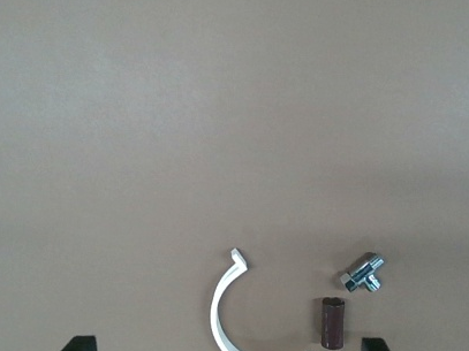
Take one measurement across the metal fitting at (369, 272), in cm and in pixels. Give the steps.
True size ≈ 5.9 cm
Edges: (349, 290), (384, 260)
Apparent size = √((384 − 349)² + (290 − 260)²) = 46 px
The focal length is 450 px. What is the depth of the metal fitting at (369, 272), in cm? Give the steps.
Distance from the camera = focal length × true size / apparent size = 450 × 5.9 / 46 = 57.7 cm
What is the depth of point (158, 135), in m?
0.564
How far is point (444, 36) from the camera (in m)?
0.546
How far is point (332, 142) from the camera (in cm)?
56.4
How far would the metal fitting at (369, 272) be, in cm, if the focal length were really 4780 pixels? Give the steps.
Distance from the camera = focal length × true size / apparent size = 4780 × 5.9 / 46 = 613.1 cm
